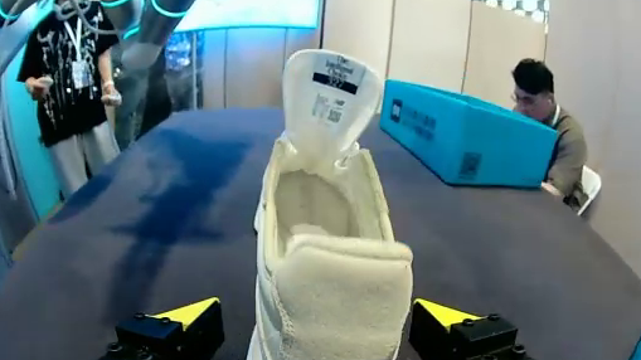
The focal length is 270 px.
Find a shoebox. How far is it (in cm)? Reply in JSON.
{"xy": [474, 142], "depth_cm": 37.2}
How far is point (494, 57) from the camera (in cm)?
171.9
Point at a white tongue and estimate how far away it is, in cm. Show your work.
Location: (331, 92)
Edges: (283, 107), (377, 107)
Size in the image = 377 - 283 = 94 px
True size ≈ 6.7 cm
Distance from the camera = focal length × true size / size in the image = 270 × 6.7 / 94 = 19.2 cm
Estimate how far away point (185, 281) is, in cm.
20.4
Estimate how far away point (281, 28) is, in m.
1.542
